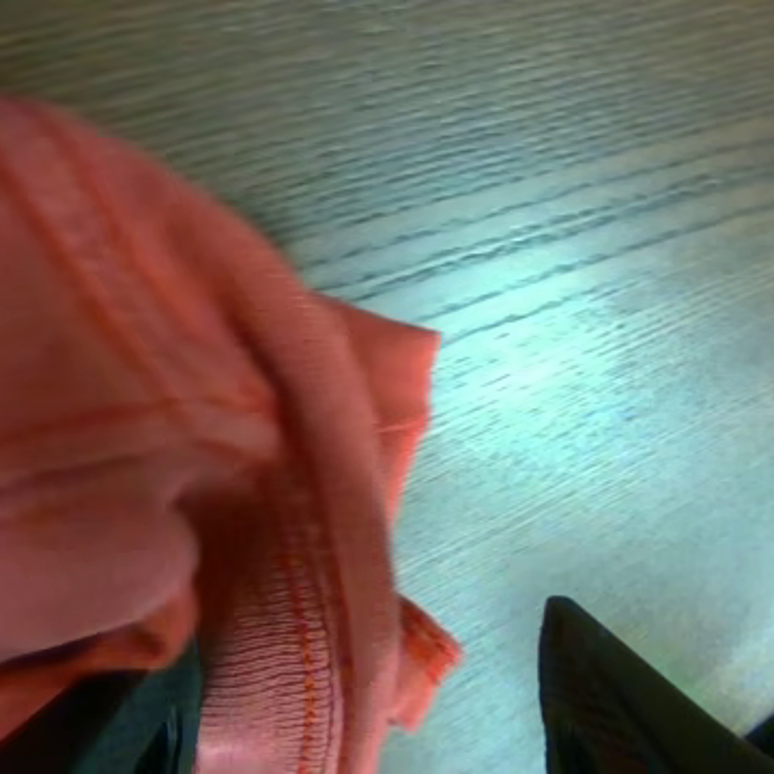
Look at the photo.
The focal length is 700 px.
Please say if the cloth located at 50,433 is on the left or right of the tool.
left
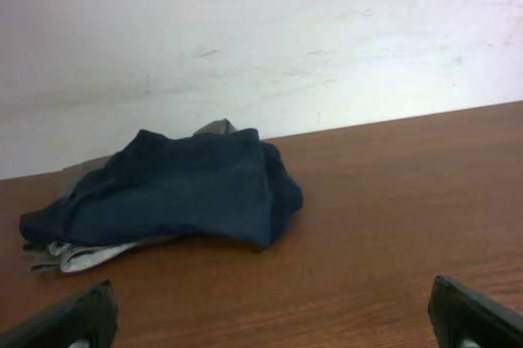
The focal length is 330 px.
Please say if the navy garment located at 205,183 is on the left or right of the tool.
left
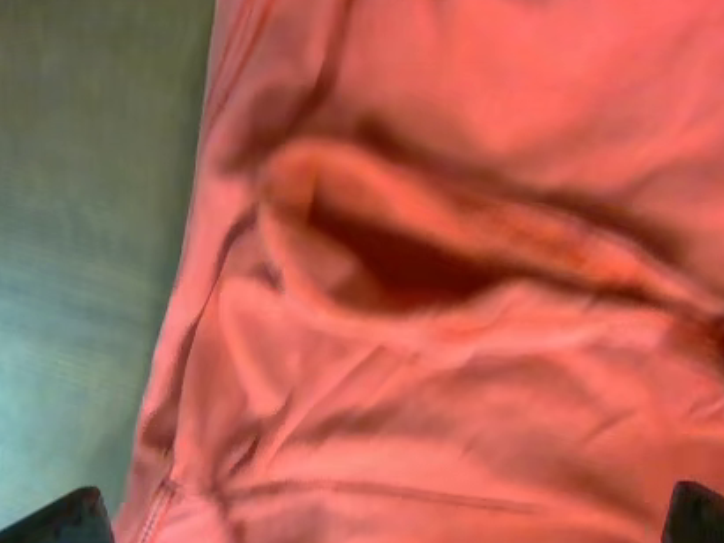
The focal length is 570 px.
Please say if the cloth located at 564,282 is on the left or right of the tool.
right
